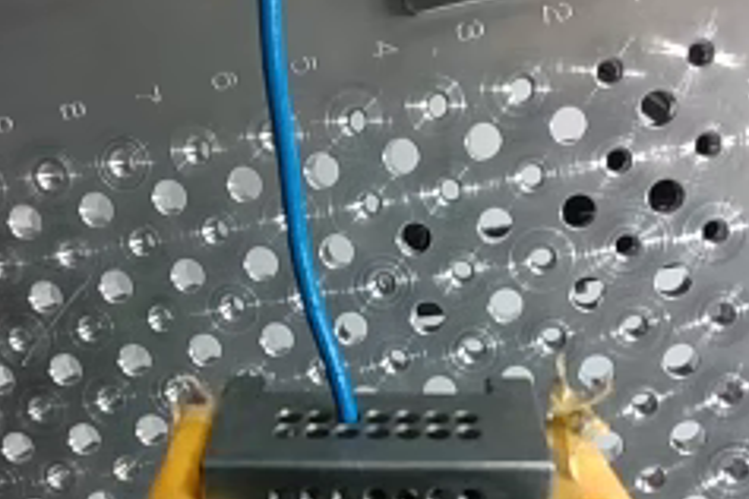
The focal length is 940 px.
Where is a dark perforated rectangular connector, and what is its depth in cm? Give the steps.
Pixel: (434, 468)
Edge pixels: (207, 457), (548, 457)
Span in the image = 548 - 207 = 341 px
Physical span: about 4.1 cm
Depth = focal length * physical span / span in the image = 940 * 4.1 / 341 = 11.3 cm
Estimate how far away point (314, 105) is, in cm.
23.2
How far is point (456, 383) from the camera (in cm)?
24.7
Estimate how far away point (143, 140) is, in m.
0.241
